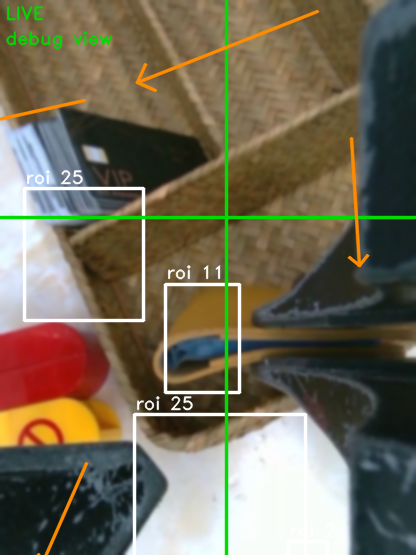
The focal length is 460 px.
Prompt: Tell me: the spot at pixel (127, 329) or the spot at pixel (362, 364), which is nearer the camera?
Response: The spot at pixel (362, 364) is closer.

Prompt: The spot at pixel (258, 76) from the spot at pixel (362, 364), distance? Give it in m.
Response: About 0.248 meters.

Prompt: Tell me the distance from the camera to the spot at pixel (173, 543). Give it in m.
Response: Around 0.217 meters.

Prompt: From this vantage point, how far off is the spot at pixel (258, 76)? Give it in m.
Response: About 0.280 meters.

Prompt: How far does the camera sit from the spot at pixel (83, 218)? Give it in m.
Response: Its depth is about 0.203 meters.

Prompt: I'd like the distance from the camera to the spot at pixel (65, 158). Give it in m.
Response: Approximately 0.207 meters.

